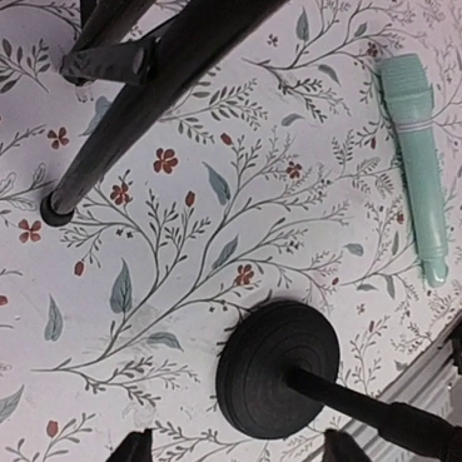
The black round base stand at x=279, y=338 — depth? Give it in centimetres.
29.2

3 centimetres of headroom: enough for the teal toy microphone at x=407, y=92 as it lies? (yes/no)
No.

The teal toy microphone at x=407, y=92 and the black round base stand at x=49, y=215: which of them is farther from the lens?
teal toy microphone

